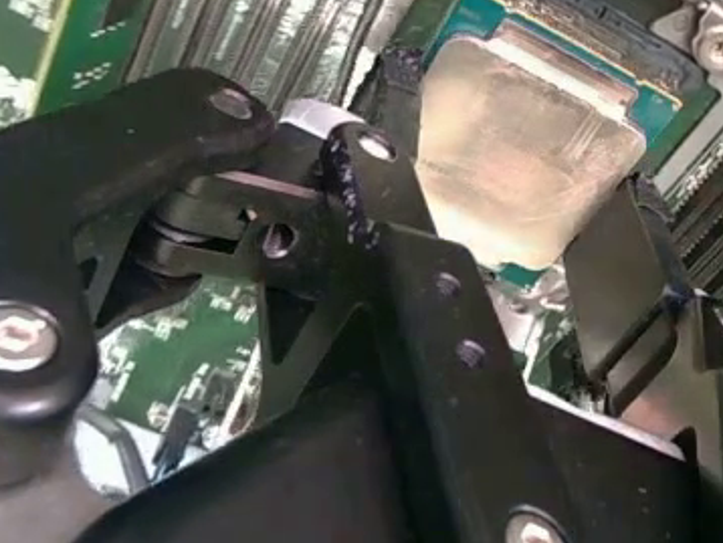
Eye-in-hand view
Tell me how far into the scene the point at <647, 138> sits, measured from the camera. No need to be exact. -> Estimated at 5 inches.
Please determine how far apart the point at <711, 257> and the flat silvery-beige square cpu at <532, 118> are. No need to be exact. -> They're about 3 inches apart.
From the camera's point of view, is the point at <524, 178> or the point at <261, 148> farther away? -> The point at <524, 178>, by depth.
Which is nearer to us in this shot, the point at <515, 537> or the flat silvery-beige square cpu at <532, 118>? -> The point at <515, 537> is the nearer one.
